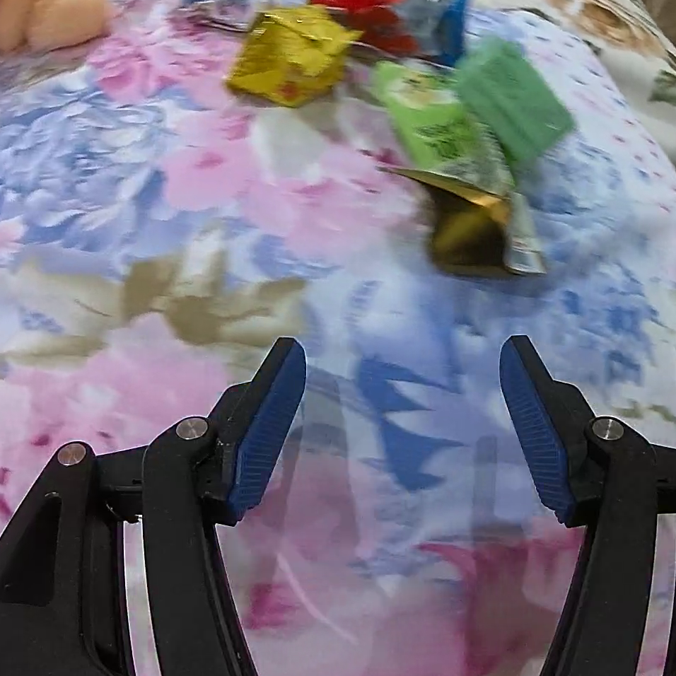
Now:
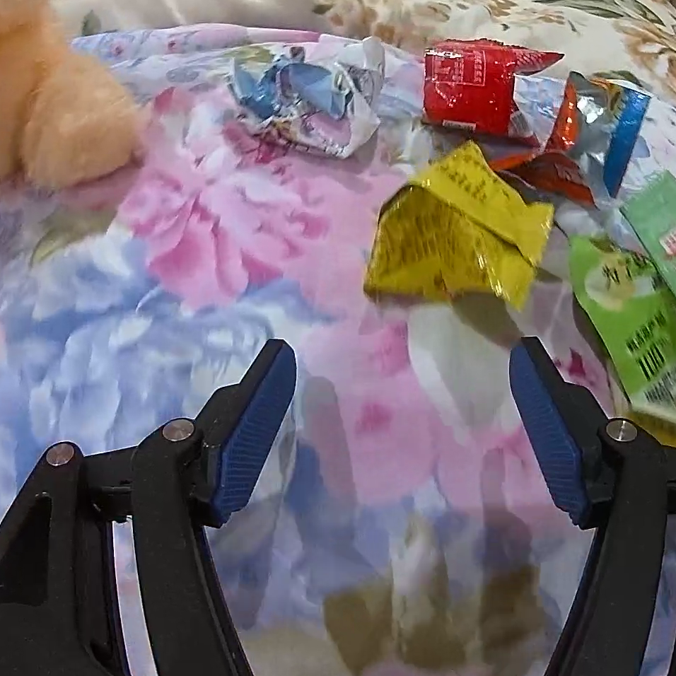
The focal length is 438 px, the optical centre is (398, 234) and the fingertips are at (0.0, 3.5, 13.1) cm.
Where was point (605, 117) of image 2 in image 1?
out of view
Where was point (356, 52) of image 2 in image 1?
out of view
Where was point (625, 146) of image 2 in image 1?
[457, 15]
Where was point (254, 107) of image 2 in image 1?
out of view
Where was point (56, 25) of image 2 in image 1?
out of view
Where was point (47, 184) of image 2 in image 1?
[43, 46]
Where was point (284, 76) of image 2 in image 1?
out of view
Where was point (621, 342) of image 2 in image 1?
[414, 127]
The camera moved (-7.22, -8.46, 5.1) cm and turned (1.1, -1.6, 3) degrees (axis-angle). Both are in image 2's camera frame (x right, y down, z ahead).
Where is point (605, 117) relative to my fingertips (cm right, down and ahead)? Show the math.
In image 1: out of view, so can't triangulate
Depth ≈ 17.3 cm
Right of the camera ≈ 9.2 cm
Down from the camera ≈ -5.2 cm
From the fingertips = (right, down, depth) - fingertips = (9.2, -5.2, 17.3) - (0.0, 3.5, 13.1) = (9.2, -8.7, 4.2) cm
Would closing now pinch that exact spot? no
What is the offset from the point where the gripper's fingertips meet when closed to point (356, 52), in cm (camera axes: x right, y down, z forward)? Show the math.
In image 1: out of view, so can't triangulate
Depth ≈ 18.4 cm
Right of the camera ≈ -1.9 cm
Down from the camera ≈ -8.2 cm
From the fingertips = (right, down, depth) - fingertips = (-1.9, -8.2, 18.4) - (0.0, 3.5, 13.1) = (-1.9, -11.7, 5.3) cm
Would closing now pinch that exact spot? no
